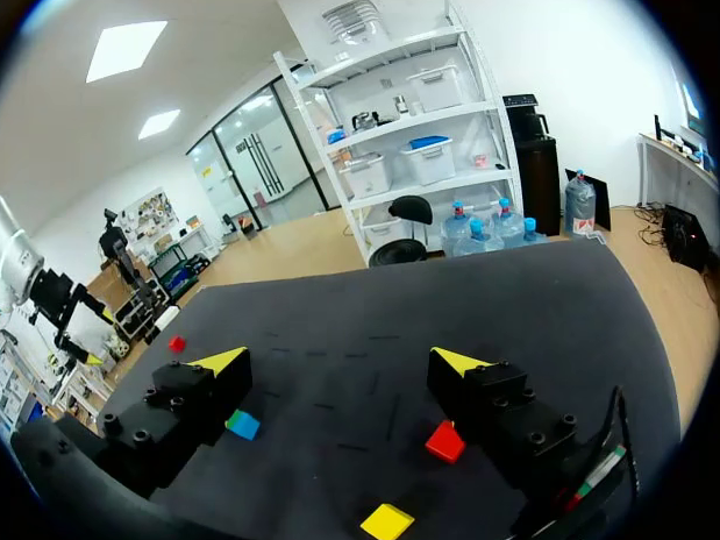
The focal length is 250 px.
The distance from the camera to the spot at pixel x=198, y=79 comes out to 1.861 m.
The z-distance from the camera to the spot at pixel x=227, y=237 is 4.240 m.
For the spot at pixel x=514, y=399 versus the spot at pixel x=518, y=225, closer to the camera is the spot at pixel x=514, y=399.
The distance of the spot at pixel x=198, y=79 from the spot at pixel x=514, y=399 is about 3.656 m.
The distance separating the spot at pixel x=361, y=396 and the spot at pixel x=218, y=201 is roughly 4.911 m.
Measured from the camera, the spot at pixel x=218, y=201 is 4.069 m away.
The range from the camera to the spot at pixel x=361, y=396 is 0.270 m.
